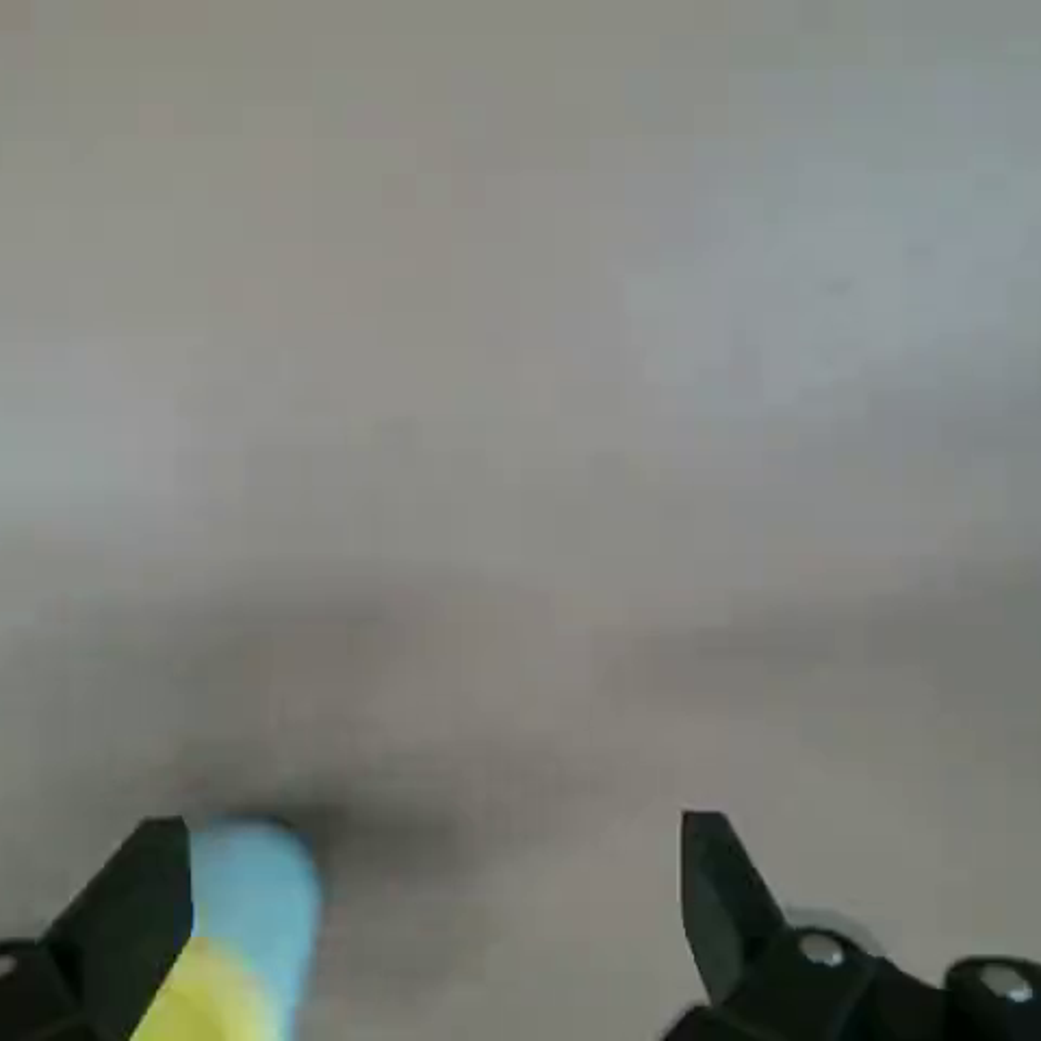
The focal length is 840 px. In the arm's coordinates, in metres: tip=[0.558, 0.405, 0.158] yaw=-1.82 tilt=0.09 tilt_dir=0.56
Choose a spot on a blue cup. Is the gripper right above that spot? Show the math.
Blue cup: pixel (252, 879)
Going straight down, the gripper lands at: (492, 651)
Error right in the image ≈ -0.080 m
Error up in the image ≈ -0.074 m
Image right, in the arm's axes = (cos(yaw), sin(yaw)) = (cos(-1.82), sin(-1.82)) = (-0.247, -0.969)
Image up, in the arm's axes = (-sin(yaw), cos(yaw)) = (0.969, -0.247)
Move = error right × image right + error up × image up = -0.080 × (-0.247, -0.969) + (-0.074) × (0.969, -0.247) = (-0.052, 0.096) m
Target = tip + move = (0.558, 0.405) + (-0.052, 0.096) = (0.506, 0.501) m
Distance to move = √((-0.052)² + 0.096²) = 0.109 m
Lined up (within 0.02 m)? 0.109 ≥ 0.02, so no
